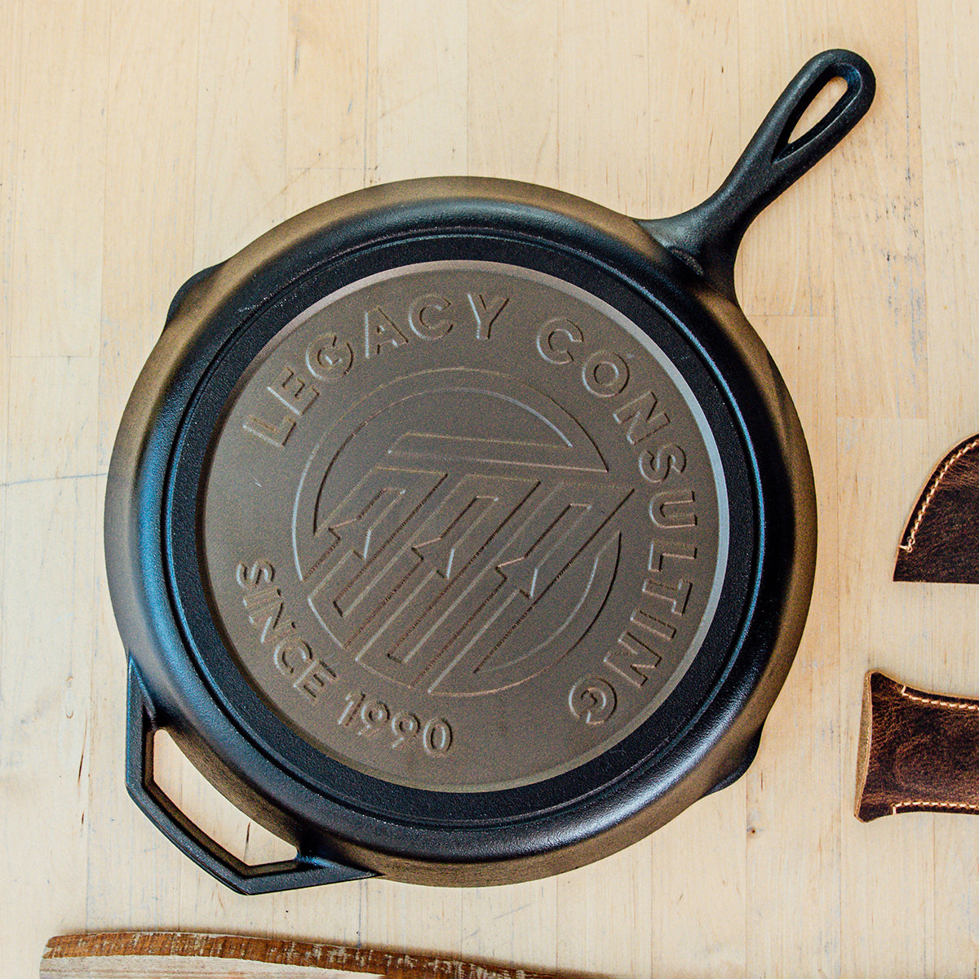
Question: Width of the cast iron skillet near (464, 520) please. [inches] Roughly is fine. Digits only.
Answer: 12

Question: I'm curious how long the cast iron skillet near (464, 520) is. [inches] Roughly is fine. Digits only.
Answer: 18

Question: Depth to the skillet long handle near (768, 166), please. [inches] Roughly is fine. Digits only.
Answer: 18

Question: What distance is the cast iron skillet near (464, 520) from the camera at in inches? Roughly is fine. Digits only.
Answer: 18

